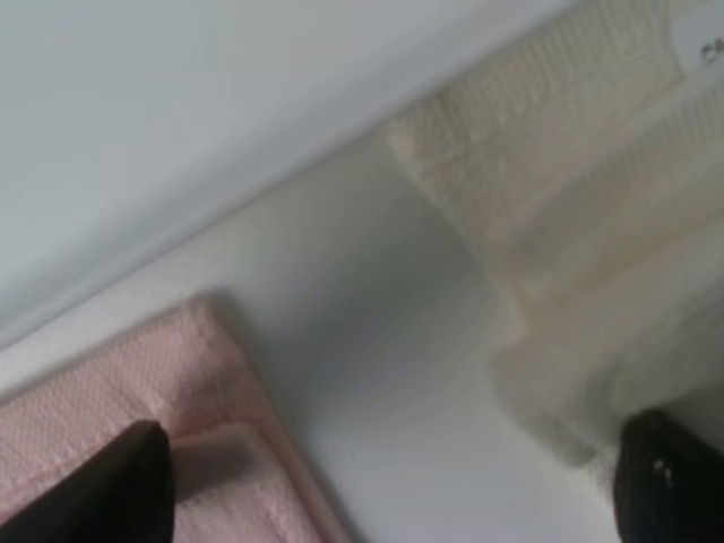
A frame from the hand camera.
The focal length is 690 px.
Input: Check whether the distance from the camera to the folded cream towel at x=567, y=192 is below 0.22 m. Write 1 for yes and 0 for no.
Output: 1
Input: From where this photo was taken, how far away is the pink towel at x=91, y=395?
Output: The pink towel at x=91, y=395 has a depth from the camera of 0.122 m.
Input: what depth is the white bench at x=373, y=350 at
Output: The distance between the camera and the white bench at x=373, y=350 comes out to 0.120 m.
